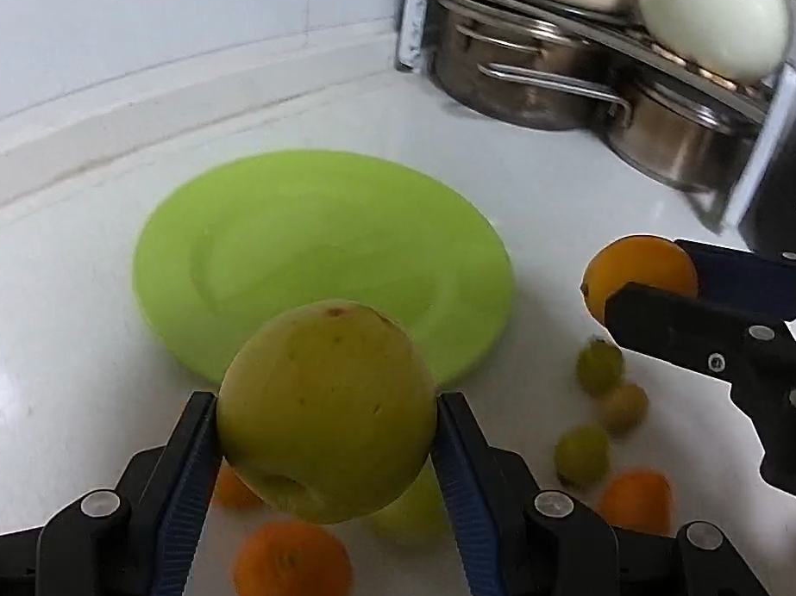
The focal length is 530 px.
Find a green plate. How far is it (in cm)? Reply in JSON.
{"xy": [257, 238], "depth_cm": 33.3}
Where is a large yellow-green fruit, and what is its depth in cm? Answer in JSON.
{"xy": [324, 405], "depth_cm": 9.6}
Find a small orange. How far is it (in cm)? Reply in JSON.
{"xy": [291, 572], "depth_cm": 15.6}
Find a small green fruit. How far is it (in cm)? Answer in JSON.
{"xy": [598, 362], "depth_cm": 25.1}
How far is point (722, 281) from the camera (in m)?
0.13
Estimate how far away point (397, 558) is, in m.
0.19
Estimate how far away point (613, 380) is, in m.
0.25
